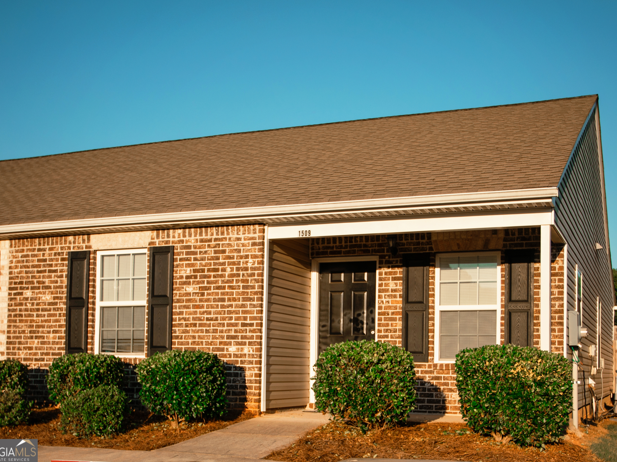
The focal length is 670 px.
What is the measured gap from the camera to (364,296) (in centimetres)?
1039

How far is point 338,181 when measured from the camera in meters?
10.0

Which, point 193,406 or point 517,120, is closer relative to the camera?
point 193,406

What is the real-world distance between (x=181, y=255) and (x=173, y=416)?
2.44 metres

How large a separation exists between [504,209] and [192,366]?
14.8ft

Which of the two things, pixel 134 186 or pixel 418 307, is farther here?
pixel 134 186

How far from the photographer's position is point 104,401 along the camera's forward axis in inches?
333

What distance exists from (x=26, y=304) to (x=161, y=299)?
8.75 ft

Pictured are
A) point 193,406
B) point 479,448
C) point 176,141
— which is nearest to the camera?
point 479,448

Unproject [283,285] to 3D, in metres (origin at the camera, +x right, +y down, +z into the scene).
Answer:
(-0.38, 0.82, 10.05)

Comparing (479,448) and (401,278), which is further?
(401,278)

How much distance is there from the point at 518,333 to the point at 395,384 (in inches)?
91.3

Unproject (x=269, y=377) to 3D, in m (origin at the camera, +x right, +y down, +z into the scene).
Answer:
(-0.57, 2.13, 9.65)

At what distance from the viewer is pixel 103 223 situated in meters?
10.4

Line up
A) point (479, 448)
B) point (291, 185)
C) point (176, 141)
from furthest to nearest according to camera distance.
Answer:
point (176, 141) → point (291, 185) → point (479, 448)

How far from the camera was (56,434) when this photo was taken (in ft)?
28.9

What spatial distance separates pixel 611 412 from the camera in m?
12.9

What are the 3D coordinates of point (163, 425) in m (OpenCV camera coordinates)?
(-1.95, 2.61, 8.95)

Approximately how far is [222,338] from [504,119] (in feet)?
20.8

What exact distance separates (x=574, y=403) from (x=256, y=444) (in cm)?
432

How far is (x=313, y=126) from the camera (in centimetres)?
1412

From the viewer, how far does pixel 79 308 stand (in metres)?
10.8

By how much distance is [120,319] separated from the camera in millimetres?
10626
